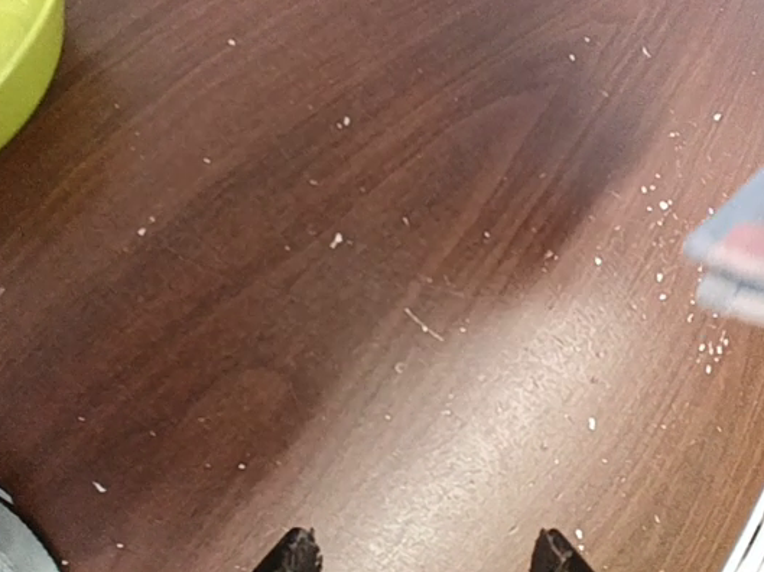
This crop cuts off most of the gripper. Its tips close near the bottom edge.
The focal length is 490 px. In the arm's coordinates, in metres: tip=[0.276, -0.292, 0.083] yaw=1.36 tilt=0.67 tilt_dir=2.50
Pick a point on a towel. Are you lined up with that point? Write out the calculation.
Towel: at (750, 246)
Spot straight below the gripper: (355, 487)
Offset right in the image ≈ 0.084 m
Offset up in the image ≈ 0.070 m
Image right, in the arm's axes = (cos(yaw), sin(yaw)) = (cos(1.36), sin(1.36)) = (0.209, 0.978)
Image up, in the arm's axes = (-sin(yaw), cos(yaw)) = (-0.978, 0.209)
Move = offset right * image right + offset up * image up = 0.084 * (0.209, 0.978) + 0.070 * (-0.978, 0.209) = (-0.051, 0.097) m
Target = tip + move = (0.276, -0.292) + (-0.051, 0.097) = (0.225, -0.195) m
Distance to move = sqrt((-0.051)^2 + 0.097^2) = 0.110 m
Lined up (within 0.02 m)? 0.110 >= 0.02, so no
